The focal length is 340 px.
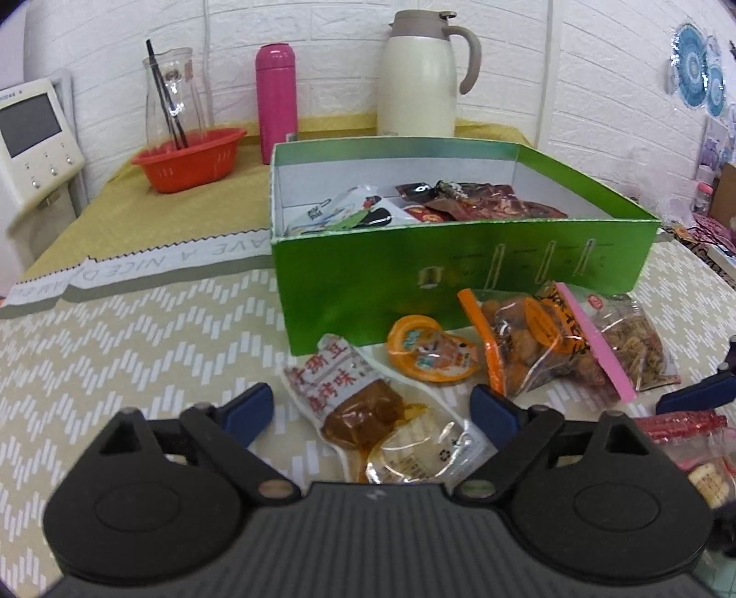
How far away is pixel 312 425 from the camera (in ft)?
0.479

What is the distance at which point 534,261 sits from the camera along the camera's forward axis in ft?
0.590

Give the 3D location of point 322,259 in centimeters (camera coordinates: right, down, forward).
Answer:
(-2.5, -2.0, 14.5)

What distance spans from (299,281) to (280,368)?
0.167 ft

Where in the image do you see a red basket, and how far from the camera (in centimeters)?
[188, 158], 37.1 centimeters

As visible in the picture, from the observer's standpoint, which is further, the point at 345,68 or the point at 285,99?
the point at 345,68

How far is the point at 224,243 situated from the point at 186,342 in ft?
0.409

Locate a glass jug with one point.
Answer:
(172, 92)

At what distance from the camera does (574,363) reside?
0.494 ft

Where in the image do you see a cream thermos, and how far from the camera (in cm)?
[421, 74], 43.0 cm

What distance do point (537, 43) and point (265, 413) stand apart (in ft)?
2.630

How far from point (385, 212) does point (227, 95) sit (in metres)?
0.503

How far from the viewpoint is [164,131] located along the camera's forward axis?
375mm

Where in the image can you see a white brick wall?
(331,41)

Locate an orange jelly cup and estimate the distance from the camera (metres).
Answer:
[427, 352], 0.167 metres

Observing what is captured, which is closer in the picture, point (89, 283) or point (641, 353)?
point (641, 353)

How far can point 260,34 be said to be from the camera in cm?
41.7

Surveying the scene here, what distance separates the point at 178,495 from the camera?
1.93 inches

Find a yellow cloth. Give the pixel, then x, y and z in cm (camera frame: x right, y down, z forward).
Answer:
(152, 215), at (-27.4, -10.8, 33.8)

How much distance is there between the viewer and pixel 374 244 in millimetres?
148

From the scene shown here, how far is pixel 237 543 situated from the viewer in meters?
0.041

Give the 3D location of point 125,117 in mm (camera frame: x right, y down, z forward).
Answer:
(-465, -345, 424)
